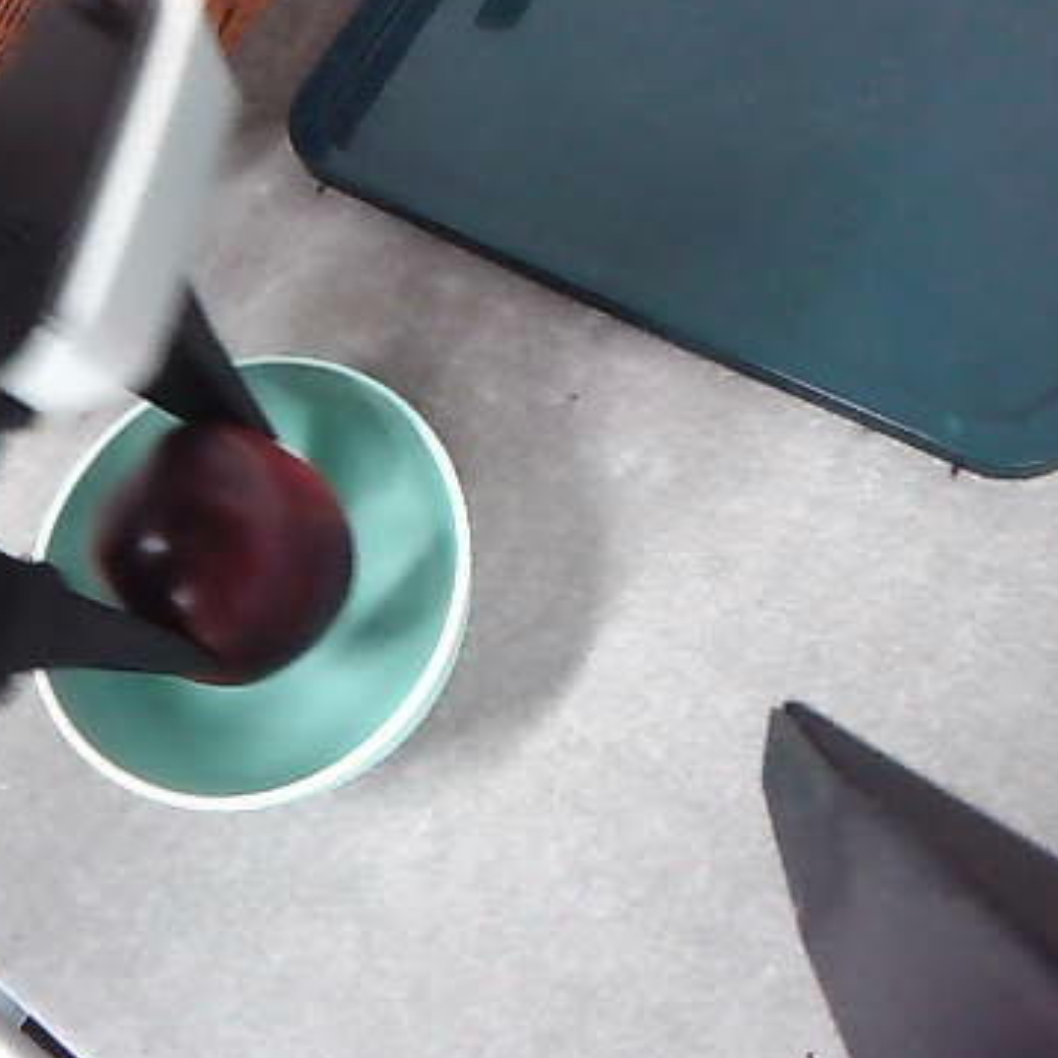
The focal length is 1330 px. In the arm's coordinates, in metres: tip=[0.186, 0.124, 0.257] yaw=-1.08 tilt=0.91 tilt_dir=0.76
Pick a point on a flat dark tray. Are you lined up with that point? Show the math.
Flat dark tray: pixel (781, 113)
Where the gripper would land, going straight down: (676, 998)
Offset right in the image ≈ 0.059 m
Offset up in the image ≈ 0.245 m
Image right, in the arm's axes = (cos(yaw), sin(yaw)) = (cos(-1.08), sin(-1.08)) = (0.471, -0.882)
Image up, in the arm's axes = (-sin(yaw), cos(yaw)) = (0.882, 0.471)
Move = offset right × image right + offset up × image up = 0.059 × (0.471, -0.882) + 0.245 × (0.882, 0.471) = (0.244, 0.063) m
New position = tip + move = (0.186, 0.124) + (0.244, 0.063) = (0.430, 0.187) m
Distance to move = √(0.244² + 0.063²) = 0.252 m
Lined up (within 0.02 m)? 0.252 ≥ 0.02, so no
